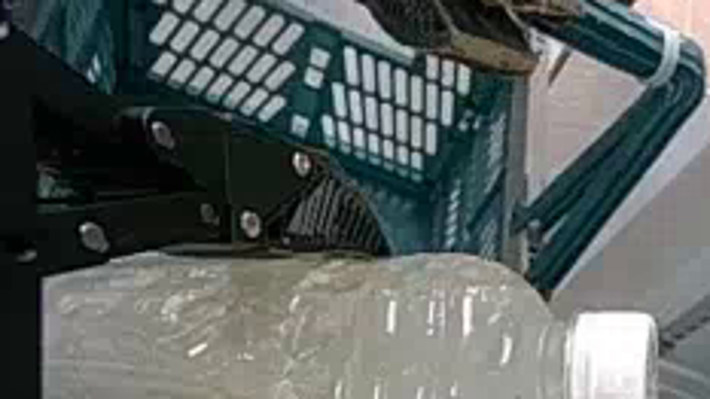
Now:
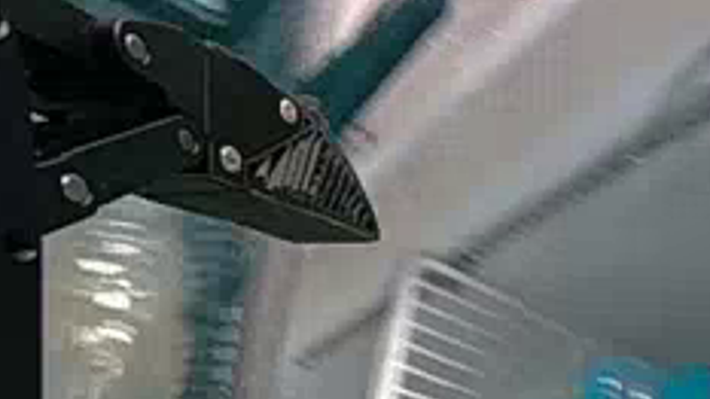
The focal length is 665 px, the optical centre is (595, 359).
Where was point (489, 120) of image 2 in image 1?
[692, 204]
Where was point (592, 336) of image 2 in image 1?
out of view
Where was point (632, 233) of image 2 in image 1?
out of view
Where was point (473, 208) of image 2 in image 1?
[673, 293]
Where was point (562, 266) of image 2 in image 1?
out of view
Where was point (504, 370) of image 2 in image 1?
out of view
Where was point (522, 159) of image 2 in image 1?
out of view
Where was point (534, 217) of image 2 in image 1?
out of view
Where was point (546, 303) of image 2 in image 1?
out of view
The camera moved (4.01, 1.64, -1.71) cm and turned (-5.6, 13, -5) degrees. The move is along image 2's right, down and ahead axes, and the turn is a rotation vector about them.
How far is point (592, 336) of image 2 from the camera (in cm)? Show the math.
In image 1: out of view, so can't triangulate
Estimated depth: about 60.5 cm
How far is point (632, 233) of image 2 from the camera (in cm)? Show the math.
In image 1: out of view, so can't triangulate
Estimated depth: about 45.5 cm
